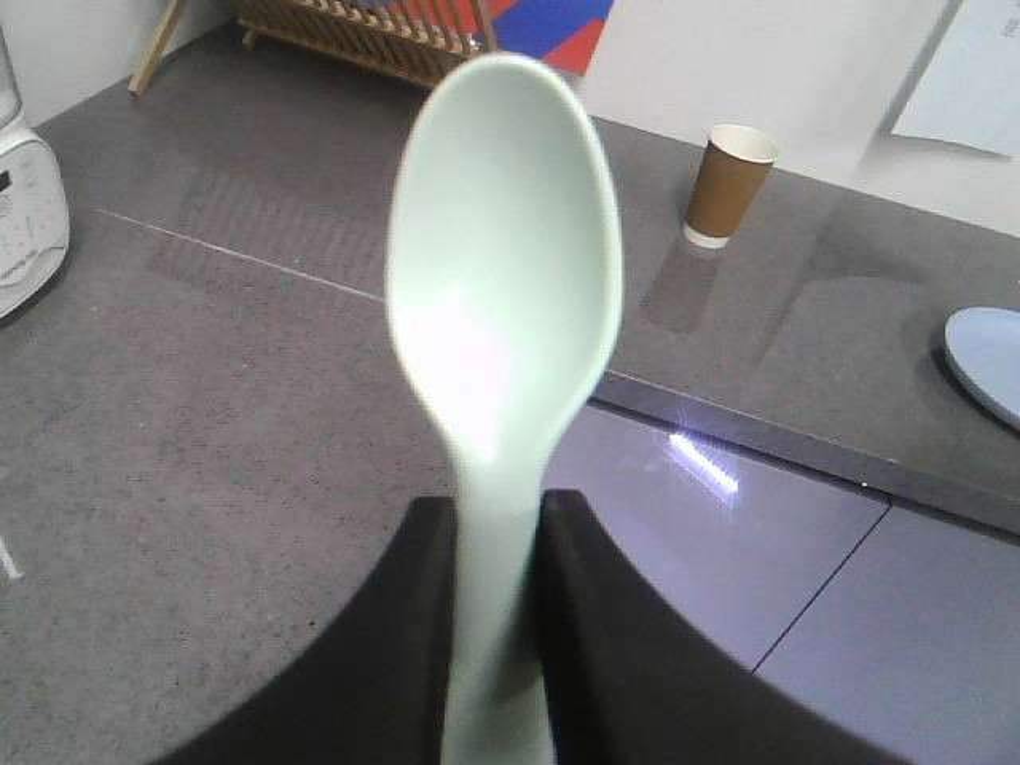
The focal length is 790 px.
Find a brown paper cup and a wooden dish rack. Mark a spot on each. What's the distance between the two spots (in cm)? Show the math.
Brown paper cup: at (738, 158), depth: about 93.4 cm
Wooden dish rack: at (411, 40), depth: about 99.8 cm
Gap across the image: about 42.3 cm
Depth gap = 99.8 - 93.4 = 6.4 cm
Straight-line distance = sqrt(gap across the image^2 + depth gap^2) = sqrt(42.3^2 + 6.4^2) = 42.8 cm
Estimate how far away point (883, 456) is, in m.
0.77
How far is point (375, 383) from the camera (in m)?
0.73
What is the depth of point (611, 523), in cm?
89.0
